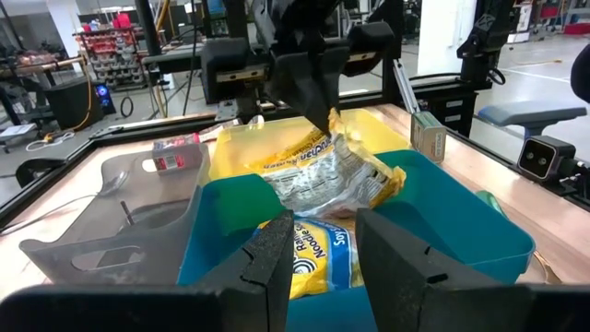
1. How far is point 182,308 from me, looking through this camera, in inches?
1.4 in
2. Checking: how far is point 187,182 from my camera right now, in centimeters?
44.0 cm
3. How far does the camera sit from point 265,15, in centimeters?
28.2 cm
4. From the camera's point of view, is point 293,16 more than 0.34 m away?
No
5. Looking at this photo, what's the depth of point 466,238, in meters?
0.274 m
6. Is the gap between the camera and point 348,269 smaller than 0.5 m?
Yes
